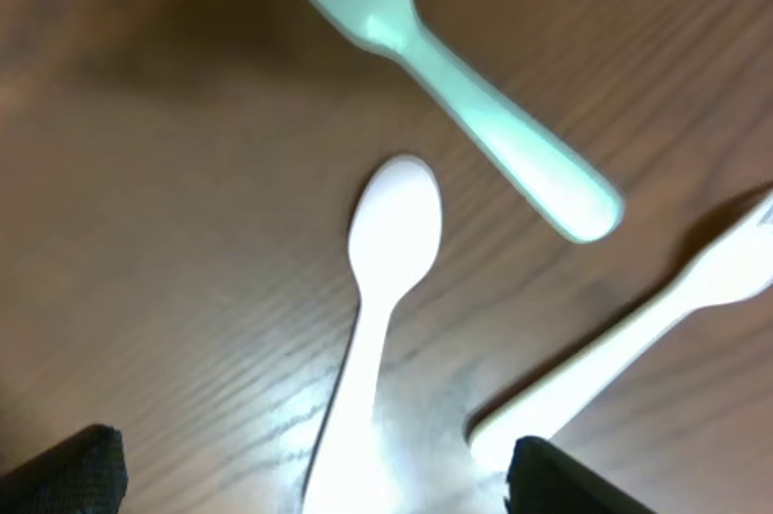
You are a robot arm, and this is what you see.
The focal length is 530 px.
Advance the TCP 8cm along its approach direction: would it remain short of the fork seen at (749, 256)?
(1) Yes
(2) No
1

Checking alignment with the fork seen at (749, 256): does the arm go left or right?
(1) right
(2) left
1

